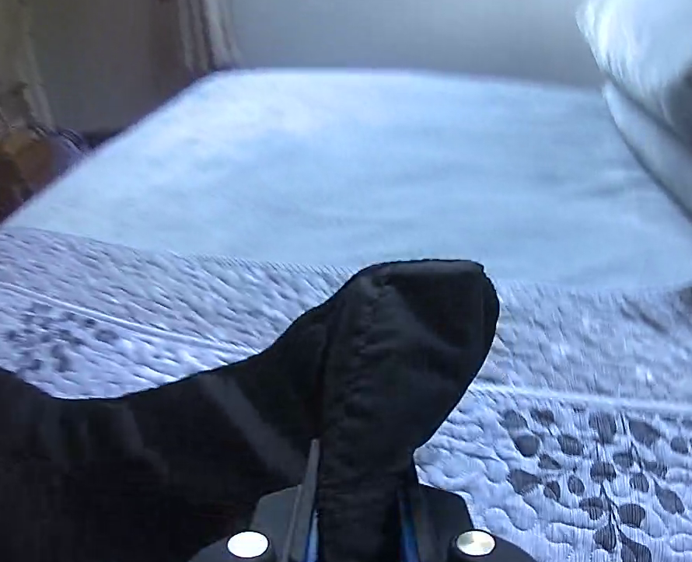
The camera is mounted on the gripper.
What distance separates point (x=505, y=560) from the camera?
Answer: 6.4 cm.
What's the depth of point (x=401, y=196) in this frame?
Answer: 74.7 cm.
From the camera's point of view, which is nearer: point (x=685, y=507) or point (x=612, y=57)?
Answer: Point (x=685, y=507).
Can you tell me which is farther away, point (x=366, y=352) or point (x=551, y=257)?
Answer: Point (x=551, y=257).
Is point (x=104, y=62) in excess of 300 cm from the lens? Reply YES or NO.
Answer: NO.
